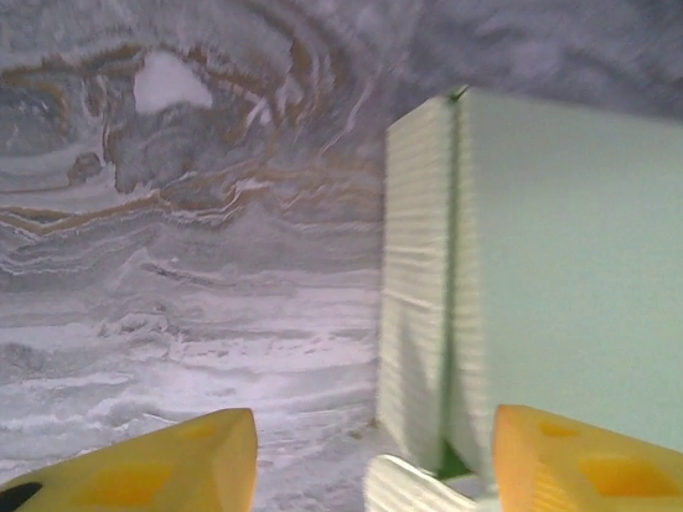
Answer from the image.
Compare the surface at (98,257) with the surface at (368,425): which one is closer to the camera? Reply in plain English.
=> The closer one is the surface at (98,257).
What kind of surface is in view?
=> A grey, marble-patterned surface.
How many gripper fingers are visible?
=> Two fingers.
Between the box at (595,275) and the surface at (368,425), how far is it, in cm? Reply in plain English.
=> It's about 9.0 cm.
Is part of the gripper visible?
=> Yes, its fingers are visible at the bottom of the photo.
